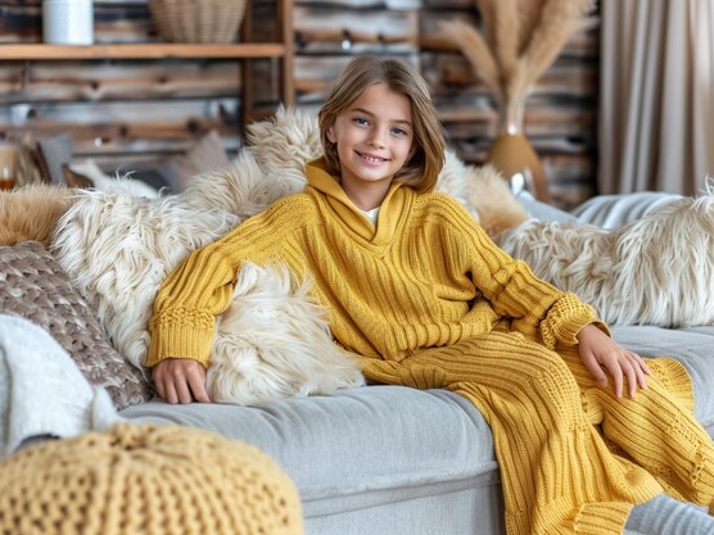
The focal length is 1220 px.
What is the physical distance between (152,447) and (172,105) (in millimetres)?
2763

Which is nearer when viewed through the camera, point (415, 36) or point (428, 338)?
point (428, 338)

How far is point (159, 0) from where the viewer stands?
3882 mm

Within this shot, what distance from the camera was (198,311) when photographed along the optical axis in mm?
2078

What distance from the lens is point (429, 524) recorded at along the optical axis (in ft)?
6.51

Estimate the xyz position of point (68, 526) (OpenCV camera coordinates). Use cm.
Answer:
(-33, 29, 139)

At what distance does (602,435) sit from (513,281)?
34 centimetres

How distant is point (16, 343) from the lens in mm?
1751

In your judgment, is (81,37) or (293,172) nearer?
(293,172)

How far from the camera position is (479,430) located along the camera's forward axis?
6.53ft

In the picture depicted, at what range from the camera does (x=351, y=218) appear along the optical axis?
227cm

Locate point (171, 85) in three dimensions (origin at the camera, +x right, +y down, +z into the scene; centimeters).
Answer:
(-63, -62, 413)

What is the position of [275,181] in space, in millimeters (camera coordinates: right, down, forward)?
(-164, -174, 2466)

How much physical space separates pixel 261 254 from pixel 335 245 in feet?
0.47

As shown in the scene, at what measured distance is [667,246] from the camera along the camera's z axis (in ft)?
8.42

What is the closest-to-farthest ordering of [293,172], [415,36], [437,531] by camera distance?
[437,531]
[293,172]
[415,36]

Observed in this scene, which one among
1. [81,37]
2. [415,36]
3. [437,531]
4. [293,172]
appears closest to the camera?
[437,531]

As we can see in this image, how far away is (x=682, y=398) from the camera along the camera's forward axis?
2.16 meters

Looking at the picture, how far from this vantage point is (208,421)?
6.08 ft

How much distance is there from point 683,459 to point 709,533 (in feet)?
0.51

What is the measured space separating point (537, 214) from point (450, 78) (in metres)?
1.58

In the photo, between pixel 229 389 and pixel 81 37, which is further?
pixel 81 37

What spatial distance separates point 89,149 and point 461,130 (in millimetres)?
1411
